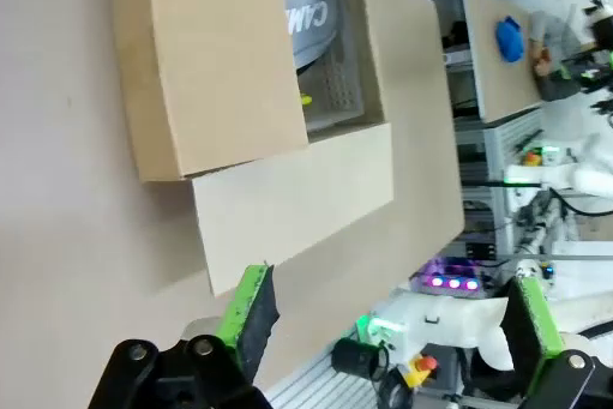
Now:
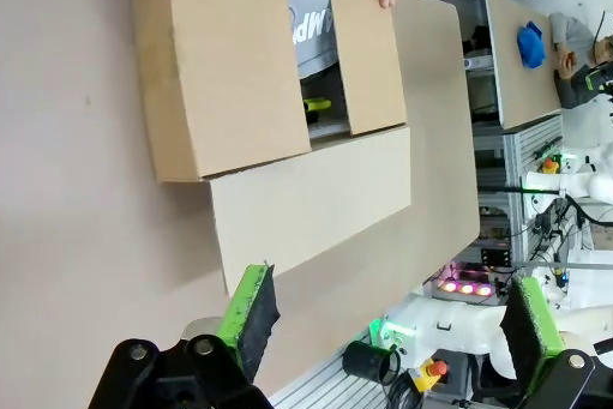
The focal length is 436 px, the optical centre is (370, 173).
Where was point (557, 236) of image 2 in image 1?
[541, 229]
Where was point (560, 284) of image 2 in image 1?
[546, 276]
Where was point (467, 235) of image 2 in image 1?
[451, 230]
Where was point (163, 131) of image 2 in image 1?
[145, 130]
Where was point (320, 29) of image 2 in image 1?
[300, 26]
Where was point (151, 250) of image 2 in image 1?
[136, 251]
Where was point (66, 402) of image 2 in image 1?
[57, 408]
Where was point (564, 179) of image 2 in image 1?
[546, 171]
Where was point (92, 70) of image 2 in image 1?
[73, 71]
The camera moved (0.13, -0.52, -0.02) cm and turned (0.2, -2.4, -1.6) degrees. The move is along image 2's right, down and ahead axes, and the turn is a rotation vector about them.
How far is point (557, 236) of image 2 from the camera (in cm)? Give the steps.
In image 1: (541, 229)
Lens distortion: too large to triangulate
Estimated depth: about 220.1 cm
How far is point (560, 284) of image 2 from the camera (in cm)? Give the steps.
In image 1: (546, 276)
Lens distortion: too large to triangulate
Estimated depth: about 203.9 cm
